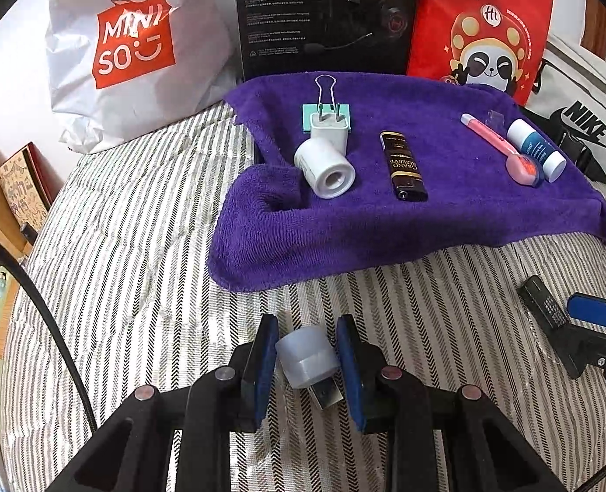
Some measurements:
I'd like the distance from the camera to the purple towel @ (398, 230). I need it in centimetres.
In this image, the depth of the purple towel @ (398, 230) is roughly 12.6 centimetres.

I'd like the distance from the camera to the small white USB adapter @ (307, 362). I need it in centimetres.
In this image, the depth of the small white USB adapter @ (307, 362) is roughly 9.7 centimetres.

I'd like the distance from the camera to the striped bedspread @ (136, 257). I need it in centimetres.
In this image, the depth of the striped bedspread @ (136, 257) is roughly 15.3 centimetres.

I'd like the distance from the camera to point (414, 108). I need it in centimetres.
In this image, the depth of point (414, 108) is roughly 25.3 centimetres.

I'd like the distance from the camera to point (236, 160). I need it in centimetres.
In this image, the depth of point (236, 160) is roughly 20.7 centimetres.

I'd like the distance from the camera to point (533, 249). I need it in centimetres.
In this image, the depth of point (533, 249) is roughly 14.8 centimetres.

